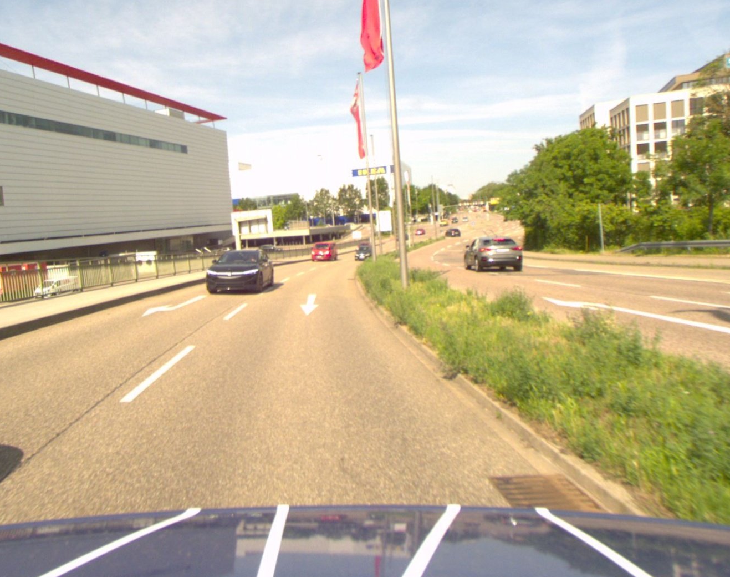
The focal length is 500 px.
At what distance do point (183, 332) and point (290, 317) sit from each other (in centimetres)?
341

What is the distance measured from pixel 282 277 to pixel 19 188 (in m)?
50.7

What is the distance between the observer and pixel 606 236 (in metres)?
44.5

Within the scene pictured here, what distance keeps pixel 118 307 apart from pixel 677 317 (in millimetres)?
12794

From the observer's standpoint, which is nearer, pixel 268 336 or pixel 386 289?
pixel 268 336

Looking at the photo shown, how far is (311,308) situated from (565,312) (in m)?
6.70

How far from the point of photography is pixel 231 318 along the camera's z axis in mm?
11740

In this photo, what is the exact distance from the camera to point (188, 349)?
27.0 feet

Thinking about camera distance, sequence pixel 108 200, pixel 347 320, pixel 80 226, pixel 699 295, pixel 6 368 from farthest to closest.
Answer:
pixel 108 200 > pixel 80 226 > pixel 699 295 > pixel 347 320 > pixel 6 368

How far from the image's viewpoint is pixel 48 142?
200ft

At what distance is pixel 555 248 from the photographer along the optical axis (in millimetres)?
48271

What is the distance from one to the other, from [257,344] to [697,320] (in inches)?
296

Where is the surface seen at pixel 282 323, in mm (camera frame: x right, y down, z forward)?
(-1899, 762, 10996)

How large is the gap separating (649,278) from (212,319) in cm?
1550

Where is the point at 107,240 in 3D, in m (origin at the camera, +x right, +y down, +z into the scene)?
(-36.63, -6.61, 65.78)

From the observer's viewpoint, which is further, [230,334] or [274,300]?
[274,300]

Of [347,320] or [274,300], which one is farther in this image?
[274,300]

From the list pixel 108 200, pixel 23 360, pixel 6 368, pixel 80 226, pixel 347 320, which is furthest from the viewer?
pixel 108 200

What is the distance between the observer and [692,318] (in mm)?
10097

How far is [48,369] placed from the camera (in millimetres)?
6742

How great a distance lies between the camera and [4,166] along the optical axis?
54.7 meters

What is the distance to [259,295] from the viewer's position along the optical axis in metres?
17.0

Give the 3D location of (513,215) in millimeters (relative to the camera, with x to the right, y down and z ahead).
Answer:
(15326, -8041, 57748)
